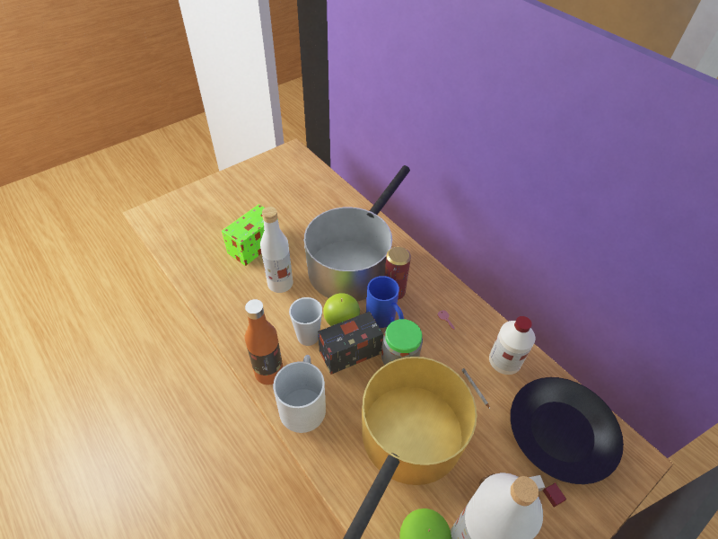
- Of the surface at 395,207 and the surface at 423,480, is the latter farther from the camera?
A: No B: Yes
- A
- How long would a straight line from the surface at 449,462 to the box at 350,342 be?
A: 958mm B: 292mm C: 528mm D: 161mm
- B
- Which object lies further away from the lens, the box at 350,342 or the surface at 599,67?
A: the surface at 599,67 B: the box at 350,342
- B
- Who's closer to the camera, the surface at 449,462 or the surface at 410,326?
A: the surface at 410,326 B: the surface at 449,462
- B
- Quick check: how far is the surface at 423,480 from the bottle at 262,344?
A: 805mm B: 372mm C: 172mm D: 80mm
- B
- I'd like to know how much farther the bottle at 262,344 is than the surface at 494,501 from where the camera is.
A: 272mm B: 1083mm C: 542mm D: 2162mm
- A
- Length of the straight line joining the surface at 494,501 and the surface at 102,347?
A: 1264mm B: 1875mm
- B
- From the camera, how far is the surface at 102,347?
A: 20081mm B: 2057mm C: 9395mm D: 4396mm
- B
